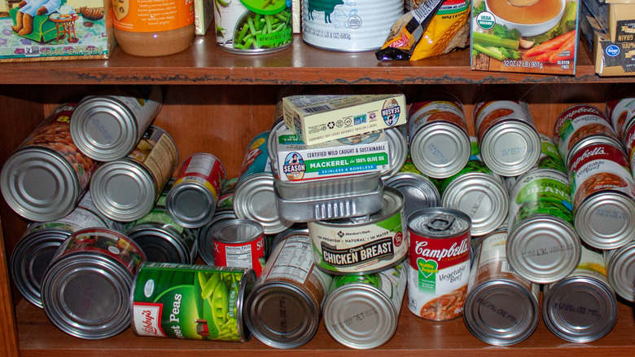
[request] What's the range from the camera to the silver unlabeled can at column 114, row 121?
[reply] about 96.4cm
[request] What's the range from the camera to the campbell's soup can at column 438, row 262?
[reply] about 92.5cm
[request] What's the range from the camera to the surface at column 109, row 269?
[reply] about 93.4cm
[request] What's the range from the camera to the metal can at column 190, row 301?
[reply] about 92.2cm
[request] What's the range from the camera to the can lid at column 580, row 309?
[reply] about 94.0cm
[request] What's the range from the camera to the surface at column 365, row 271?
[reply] about 92.8cm
